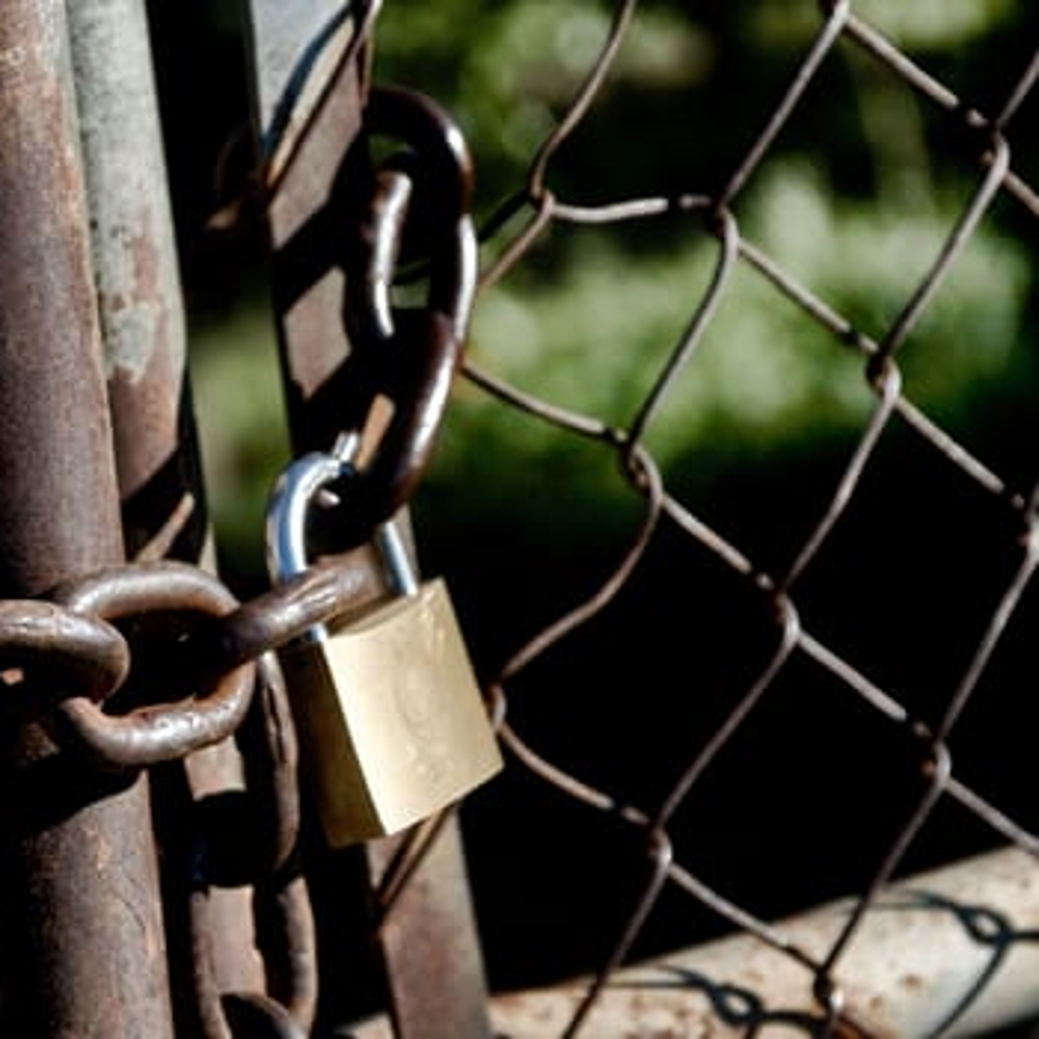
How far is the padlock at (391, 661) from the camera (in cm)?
109.8
